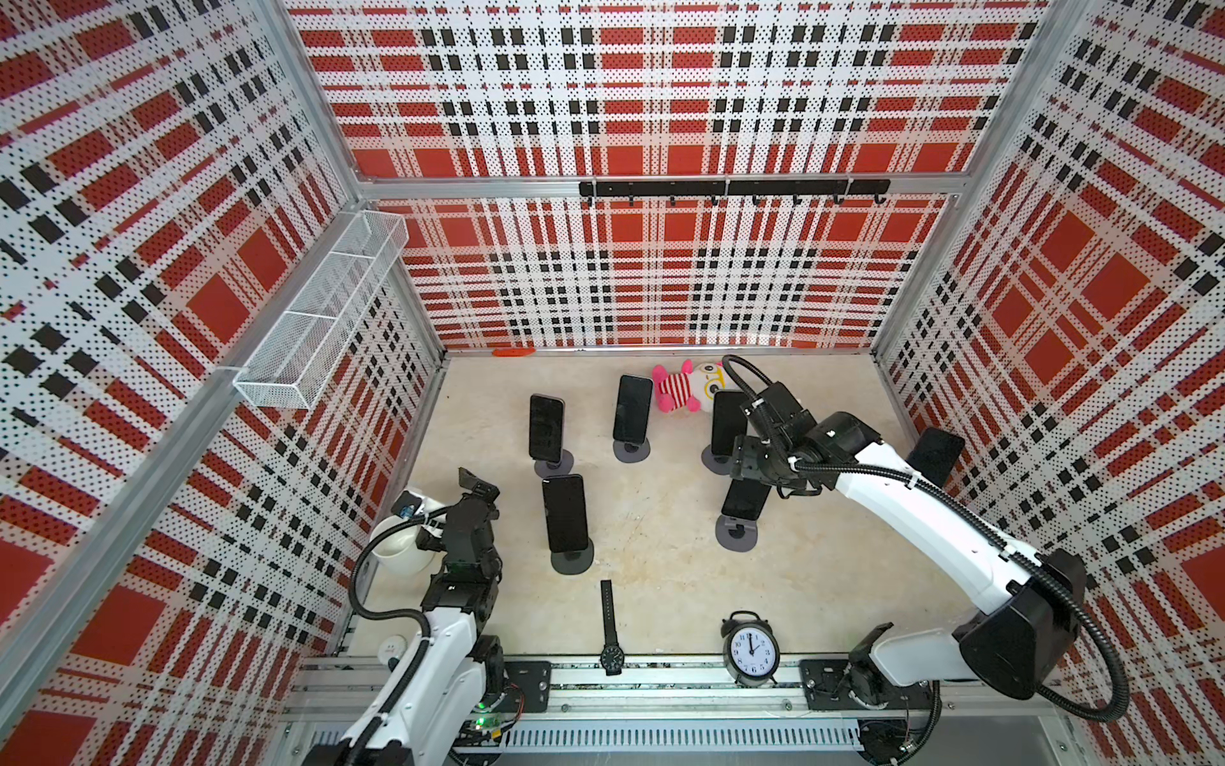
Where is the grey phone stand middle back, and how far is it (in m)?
(630, 452), 1.030 m
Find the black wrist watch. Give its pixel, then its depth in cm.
(612, 659), 77.2 cm
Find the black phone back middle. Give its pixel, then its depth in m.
(631, 419), 0.963 m
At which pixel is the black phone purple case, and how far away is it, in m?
(567, 525), 0.827 m
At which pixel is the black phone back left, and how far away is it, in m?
(547, 412), 0.905 m
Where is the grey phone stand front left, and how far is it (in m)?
(578, 561), 0.882 m
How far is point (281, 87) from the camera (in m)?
0.74
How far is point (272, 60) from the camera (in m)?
0.73
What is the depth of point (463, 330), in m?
1.23
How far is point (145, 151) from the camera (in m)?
0.54
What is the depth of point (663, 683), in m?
0.76
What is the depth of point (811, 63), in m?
0.77
